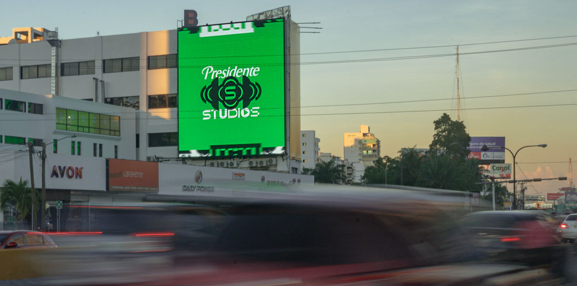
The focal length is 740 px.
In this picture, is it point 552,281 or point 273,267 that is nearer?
point 273,267

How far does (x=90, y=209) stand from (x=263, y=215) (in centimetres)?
3952

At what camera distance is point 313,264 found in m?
4.51

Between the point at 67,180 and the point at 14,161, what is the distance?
4.51 meters

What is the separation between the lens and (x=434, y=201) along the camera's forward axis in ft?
18.1

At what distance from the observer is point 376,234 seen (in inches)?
189

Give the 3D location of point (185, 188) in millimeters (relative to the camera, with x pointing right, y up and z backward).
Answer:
(-862, -381, -6195)

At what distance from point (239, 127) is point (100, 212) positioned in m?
33.2

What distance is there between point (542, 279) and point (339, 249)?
2814 millimetres

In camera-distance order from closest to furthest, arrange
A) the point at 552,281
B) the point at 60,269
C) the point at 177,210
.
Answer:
the point at 177,210
the point at 552,281
the point at 60,269

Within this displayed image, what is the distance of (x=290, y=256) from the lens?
458 cm

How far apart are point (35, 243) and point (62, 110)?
56060 millimetres

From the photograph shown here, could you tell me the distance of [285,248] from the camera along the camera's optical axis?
15.2 feet

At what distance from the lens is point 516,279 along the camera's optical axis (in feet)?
19.3

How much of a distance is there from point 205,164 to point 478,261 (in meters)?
66.2

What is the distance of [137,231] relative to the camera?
582 centimetres

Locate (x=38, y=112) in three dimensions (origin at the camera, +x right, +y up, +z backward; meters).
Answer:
(-24.93, 3.13, -72.36)

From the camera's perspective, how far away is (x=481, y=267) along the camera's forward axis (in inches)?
214

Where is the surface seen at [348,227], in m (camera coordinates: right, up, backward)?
(0.37, -0.53, -4.74)

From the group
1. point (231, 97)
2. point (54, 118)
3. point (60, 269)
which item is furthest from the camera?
point (54, 118)

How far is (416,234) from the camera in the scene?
5.02m

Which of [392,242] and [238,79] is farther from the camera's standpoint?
[238,79]
